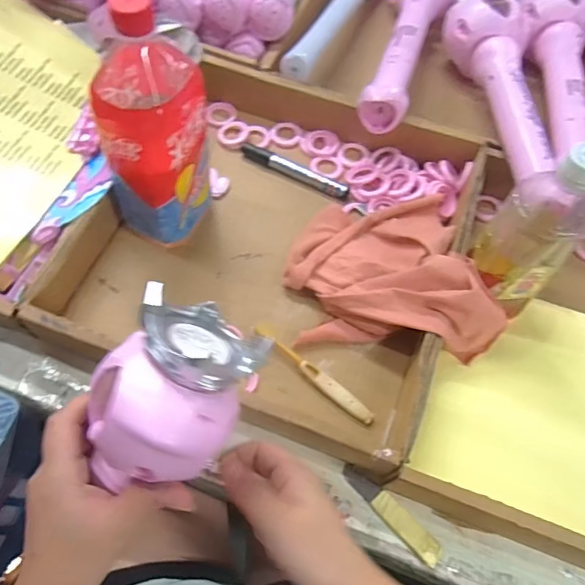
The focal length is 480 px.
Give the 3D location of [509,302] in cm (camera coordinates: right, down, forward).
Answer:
(20.7, 1.2, 47.7)

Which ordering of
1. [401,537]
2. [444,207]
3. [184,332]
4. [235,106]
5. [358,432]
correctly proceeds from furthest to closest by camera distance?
[235,106] > [444,207] > [358,432] > [401,537] > [184,332]

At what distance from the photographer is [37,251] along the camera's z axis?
464mm

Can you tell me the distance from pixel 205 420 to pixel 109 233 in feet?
1.032

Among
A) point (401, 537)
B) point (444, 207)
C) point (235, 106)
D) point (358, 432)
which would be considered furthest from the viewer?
point (235, 106)

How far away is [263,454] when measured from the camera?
0.315 metres

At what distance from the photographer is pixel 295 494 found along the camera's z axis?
0.961ft

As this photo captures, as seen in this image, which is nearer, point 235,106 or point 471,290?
point 471,290

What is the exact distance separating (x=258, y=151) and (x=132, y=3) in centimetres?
23.9

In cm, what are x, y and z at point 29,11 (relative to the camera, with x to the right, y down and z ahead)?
(-30.6, -32.2, 57.8)

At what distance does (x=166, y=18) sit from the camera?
0.582m

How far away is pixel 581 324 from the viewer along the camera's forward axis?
19.49 inches

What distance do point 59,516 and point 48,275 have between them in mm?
241

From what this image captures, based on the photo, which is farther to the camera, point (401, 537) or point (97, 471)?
point (401, 537)

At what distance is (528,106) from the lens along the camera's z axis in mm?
541

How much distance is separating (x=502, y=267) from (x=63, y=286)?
15.69 inches

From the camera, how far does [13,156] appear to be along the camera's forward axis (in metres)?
0.492

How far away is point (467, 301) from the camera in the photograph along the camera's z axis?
0.435 metres

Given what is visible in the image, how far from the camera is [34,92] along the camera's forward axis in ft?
1.762

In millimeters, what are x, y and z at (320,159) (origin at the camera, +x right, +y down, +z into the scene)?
(31, -153, 588)

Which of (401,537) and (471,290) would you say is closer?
(401,537)

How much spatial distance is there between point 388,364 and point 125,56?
1.174ft

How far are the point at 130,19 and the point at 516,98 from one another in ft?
1.335
